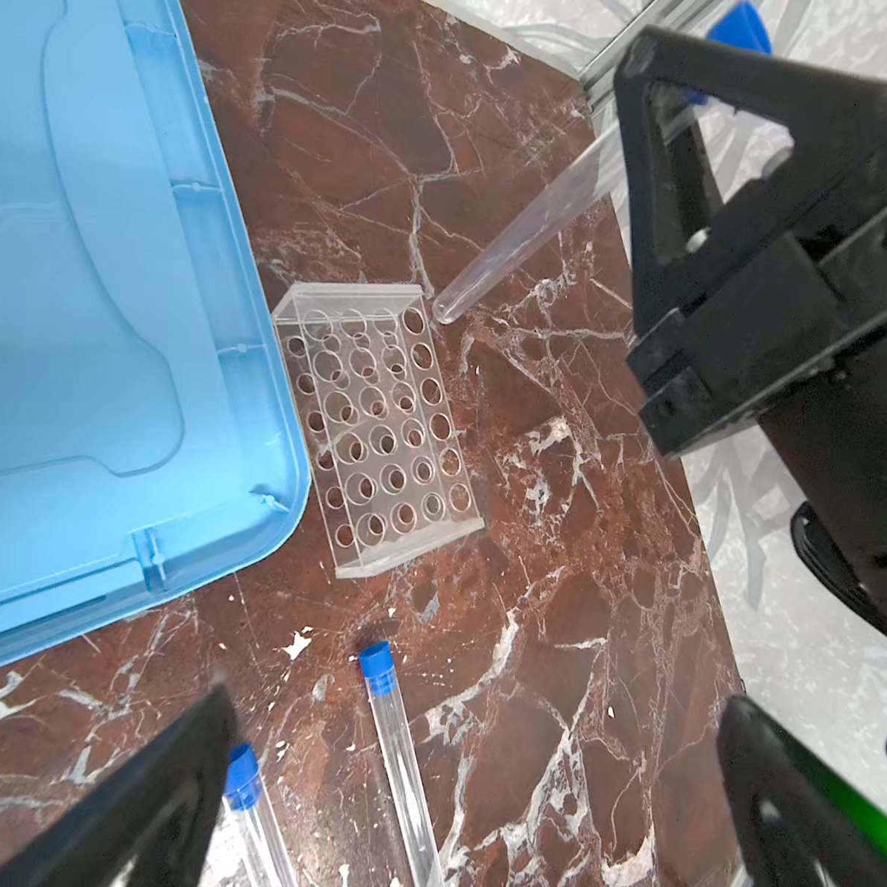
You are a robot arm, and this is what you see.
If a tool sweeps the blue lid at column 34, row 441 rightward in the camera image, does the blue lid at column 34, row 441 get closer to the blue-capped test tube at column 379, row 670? yes
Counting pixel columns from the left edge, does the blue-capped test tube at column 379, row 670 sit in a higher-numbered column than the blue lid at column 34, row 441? yes
